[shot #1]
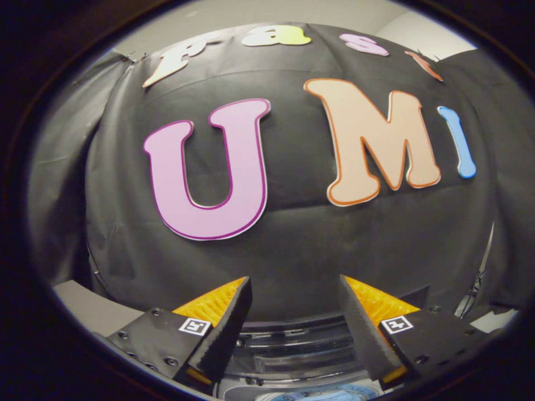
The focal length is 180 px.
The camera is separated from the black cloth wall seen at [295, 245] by 0.332 m.
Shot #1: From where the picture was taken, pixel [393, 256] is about 0.311 m away.
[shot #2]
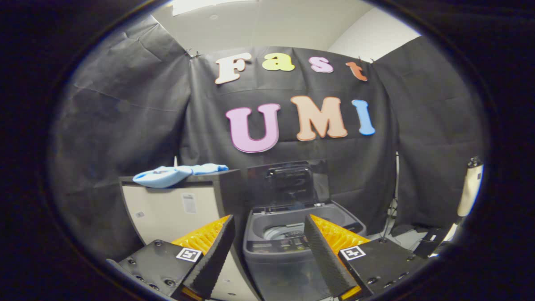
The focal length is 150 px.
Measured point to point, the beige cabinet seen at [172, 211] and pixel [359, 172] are 0.948 m apart.
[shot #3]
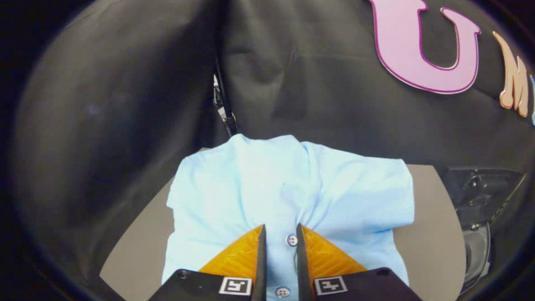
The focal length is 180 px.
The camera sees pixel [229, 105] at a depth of 0.413 m.
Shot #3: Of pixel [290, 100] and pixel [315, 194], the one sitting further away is pixel [290, 100].
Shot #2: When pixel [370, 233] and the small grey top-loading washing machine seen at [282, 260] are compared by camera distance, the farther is pixel [370, 233].
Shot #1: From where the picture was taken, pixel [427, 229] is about 0.300 m away.
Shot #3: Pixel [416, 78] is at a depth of 0.260 m.
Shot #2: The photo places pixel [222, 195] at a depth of 0.307 m.
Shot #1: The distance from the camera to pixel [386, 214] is 0.312 m.
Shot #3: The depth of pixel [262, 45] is 0.321 m.
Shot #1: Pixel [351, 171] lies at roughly 0.314 m from the camera.
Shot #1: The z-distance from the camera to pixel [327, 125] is 0.321 m.
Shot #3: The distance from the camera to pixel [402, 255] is 0.090 m.
